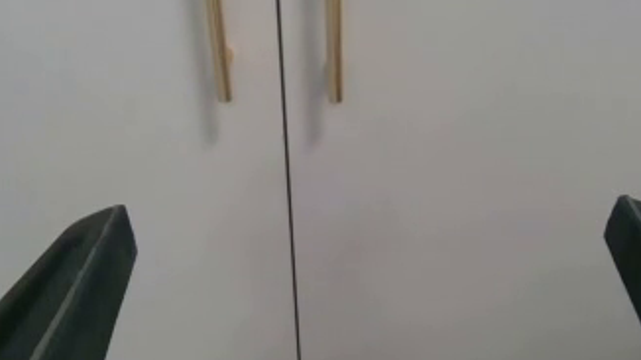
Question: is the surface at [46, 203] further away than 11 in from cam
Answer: Yep.

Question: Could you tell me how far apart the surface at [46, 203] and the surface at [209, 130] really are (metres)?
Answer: 0.160

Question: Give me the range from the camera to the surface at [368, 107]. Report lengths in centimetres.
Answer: 49.9

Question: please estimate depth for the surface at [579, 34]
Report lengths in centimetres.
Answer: 47.0

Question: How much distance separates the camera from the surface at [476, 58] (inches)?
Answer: 18.9

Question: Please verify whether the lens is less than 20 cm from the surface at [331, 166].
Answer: Nope.

